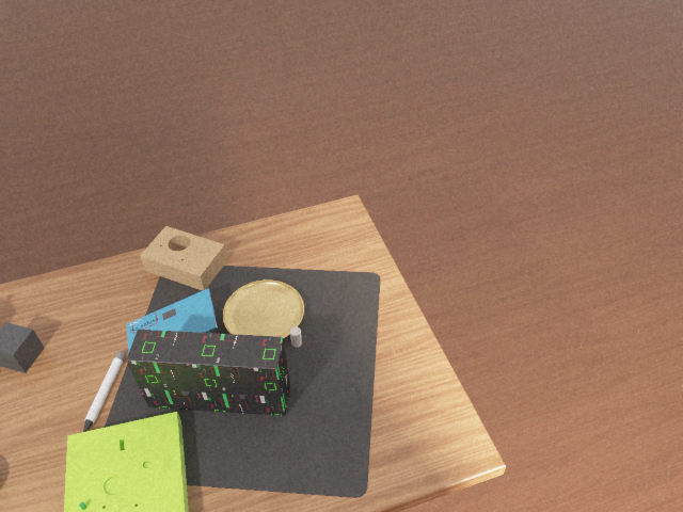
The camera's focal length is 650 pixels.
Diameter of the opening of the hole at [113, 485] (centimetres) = 2.7
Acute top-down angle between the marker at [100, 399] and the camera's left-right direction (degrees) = 81
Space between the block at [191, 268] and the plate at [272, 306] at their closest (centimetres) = 5.6
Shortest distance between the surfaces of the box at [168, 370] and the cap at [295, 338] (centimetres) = 7.1
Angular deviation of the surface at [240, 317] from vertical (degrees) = 90
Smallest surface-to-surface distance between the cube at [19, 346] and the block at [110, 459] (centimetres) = 17.0
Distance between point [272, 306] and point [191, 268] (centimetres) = 15.8
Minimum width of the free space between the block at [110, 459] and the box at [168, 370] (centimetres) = 1.9
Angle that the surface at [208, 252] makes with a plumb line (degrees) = 90
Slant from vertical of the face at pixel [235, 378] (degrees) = 0
